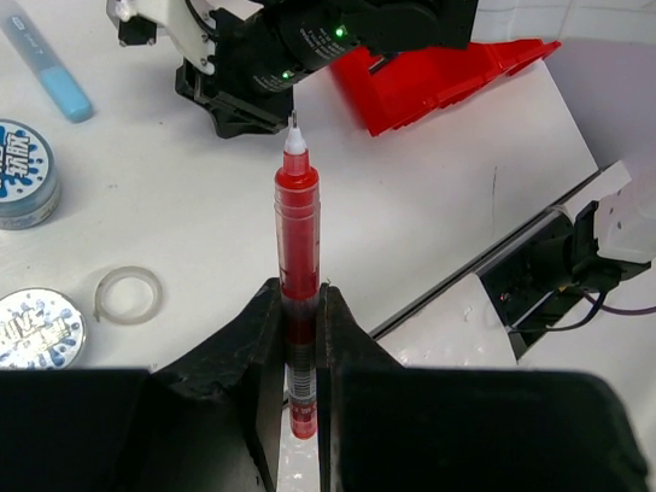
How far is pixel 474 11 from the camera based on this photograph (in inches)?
10.22

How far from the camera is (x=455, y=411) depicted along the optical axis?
0.032 metres

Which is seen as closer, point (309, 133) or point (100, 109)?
point (100, 109)

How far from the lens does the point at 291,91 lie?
0.402 meters

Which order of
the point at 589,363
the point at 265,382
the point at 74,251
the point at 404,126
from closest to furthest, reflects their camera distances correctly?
the point at 265,382 → the point at 74,251 → the point at 404,126 → the point at 589,363

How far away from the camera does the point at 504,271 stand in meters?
0.596

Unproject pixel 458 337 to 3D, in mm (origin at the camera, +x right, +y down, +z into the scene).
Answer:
(151, 105, 548)

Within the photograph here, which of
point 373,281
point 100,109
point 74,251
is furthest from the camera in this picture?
point 373,281

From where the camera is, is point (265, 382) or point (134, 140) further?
point (134, 140)

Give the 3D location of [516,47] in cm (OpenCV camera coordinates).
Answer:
(28.0, -29.4, 69.7)

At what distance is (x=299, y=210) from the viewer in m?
0.101

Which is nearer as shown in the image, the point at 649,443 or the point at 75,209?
the point at 75,209

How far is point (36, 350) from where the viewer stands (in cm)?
30.6

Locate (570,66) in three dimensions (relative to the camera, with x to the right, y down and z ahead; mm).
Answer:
(394, -290, 762)

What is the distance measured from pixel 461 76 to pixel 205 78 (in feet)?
1.235

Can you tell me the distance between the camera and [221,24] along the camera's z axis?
13.99 inches

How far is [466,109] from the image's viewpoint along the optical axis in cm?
63.8

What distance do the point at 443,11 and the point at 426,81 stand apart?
363mm

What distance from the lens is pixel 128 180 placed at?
16.56 inches

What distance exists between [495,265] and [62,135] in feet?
1.615

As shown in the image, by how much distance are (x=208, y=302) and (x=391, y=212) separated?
0.764 ft

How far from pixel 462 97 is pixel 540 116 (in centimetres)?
20.1

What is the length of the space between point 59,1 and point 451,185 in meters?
0.462
